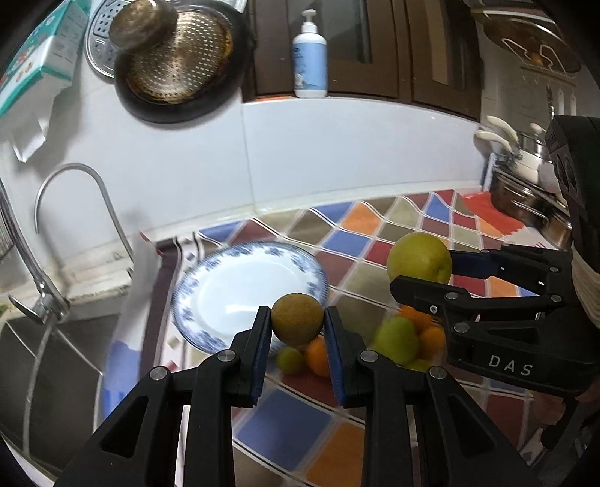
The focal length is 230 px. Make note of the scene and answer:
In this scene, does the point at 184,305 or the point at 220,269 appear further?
the point at 220,269

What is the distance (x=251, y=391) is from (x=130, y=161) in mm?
414

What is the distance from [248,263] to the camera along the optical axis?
0.367 meters

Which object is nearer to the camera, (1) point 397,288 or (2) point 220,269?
(1) point 397,288

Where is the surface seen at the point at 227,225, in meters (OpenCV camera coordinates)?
(-0.127, -0.053, 0.400)

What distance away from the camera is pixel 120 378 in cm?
20.1

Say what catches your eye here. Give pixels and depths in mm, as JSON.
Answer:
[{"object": "small brown round fruit", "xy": [297, 318], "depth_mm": 105}]

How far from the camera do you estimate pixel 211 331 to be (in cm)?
25.9

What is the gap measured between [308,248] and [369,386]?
337mm

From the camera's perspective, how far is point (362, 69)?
1.220 ft

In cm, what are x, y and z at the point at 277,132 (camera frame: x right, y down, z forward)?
(-3.4, -20.9, 35.6)

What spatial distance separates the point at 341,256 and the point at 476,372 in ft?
1.034

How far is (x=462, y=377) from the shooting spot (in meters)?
0.183

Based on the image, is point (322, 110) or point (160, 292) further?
point (322, 110)

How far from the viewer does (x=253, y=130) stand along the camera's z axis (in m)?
0.343

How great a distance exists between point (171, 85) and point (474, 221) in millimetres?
683

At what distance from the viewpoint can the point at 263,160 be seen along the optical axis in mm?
378

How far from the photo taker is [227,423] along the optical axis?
0.051m
